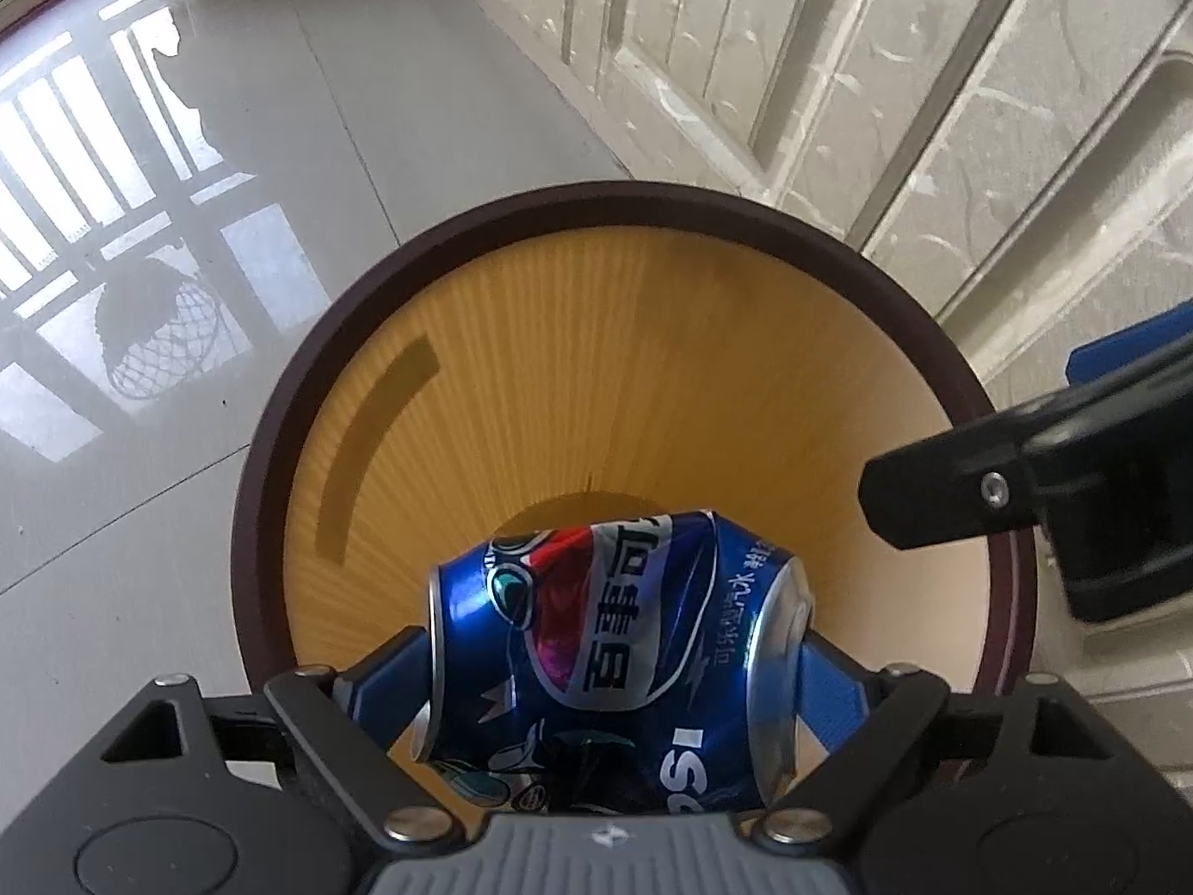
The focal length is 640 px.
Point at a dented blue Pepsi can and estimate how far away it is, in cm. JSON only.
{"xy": [616, 665], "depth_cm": 13.6}
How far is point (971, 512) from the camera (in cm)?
9.5
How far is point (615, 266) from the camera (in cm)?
24.0
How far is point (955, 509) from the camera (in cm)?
9.9
